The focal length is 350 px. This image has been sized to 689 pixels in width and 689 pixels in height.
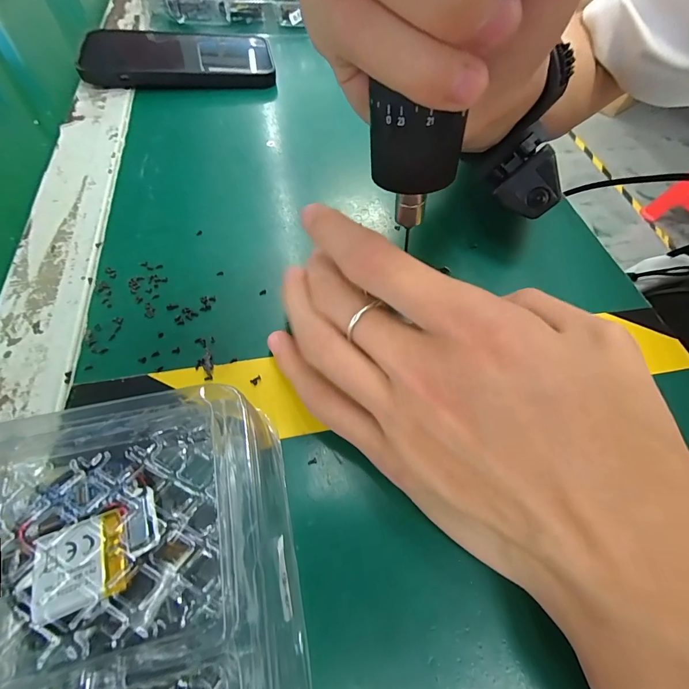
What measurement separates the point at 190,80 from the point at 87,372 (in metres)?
0.25

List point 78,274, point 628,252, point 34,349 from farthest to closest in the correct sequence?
point 628,252, point 78,274, point 34,349

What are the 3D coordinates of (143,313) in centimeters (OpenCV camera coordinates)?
(-9.8, -1.5, 17.1)

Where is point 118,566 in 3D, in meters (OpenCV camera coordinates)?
(-0.061, 0.060, 0.094)

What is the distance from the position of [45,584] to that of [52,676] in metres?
0.02

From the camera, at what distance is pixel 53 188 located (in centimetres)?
21.0

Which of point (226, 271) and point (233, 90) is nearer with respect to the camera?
point (226, 271)

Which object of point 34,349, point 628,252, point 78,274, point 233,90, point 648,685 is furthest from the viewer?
point 628,252

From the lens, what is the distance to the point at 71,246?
0.19 metres

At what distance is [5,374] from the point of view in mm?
150

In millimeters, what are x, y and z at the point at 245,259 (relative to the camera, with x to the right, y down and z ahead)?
(-55, -47, 195)

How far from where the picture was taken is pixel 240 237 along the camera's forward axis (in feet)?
0.67

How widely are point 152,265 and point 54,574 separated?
14.1 cm

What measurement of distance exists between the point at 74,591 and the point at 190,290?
128mm

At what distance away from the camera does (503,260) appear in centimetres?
21.4

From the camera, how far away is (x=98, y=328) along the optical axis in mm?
164

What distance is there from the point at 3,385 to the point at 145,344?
0.06 m

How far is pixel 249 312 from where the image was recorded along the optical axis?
0.580ft

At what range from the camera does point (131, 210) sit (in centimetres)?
20.8

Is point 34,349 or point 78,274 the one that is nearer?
point 34,349

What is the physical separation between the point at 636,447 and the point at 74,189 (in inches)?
11.69

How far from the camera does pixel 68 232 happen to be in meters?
0.19
